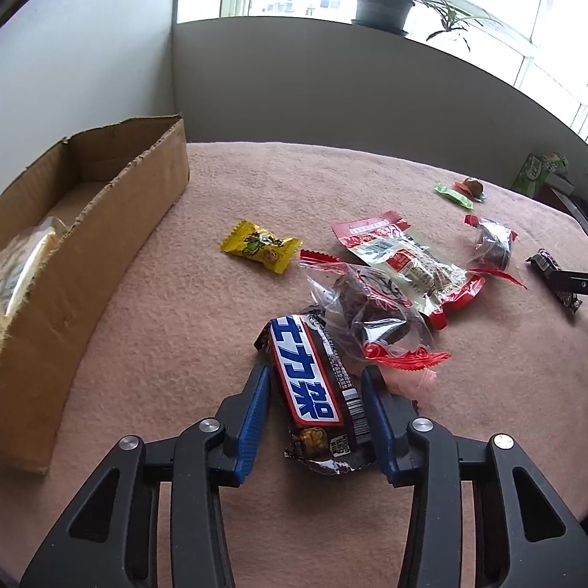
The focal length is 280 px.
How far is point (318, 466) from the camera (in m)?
0.092
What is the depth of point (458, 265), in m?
0.196
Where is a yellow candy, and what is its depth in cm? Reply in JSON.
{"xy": [252, 241], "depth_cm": 16.7}
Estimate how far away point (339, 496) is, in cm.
9.8
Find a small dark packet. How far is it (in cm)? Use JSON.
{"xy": [327, 417], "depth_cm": 9.9}
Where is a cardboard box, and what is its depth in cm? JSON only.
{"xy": [121, 195], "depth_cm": 11.7}
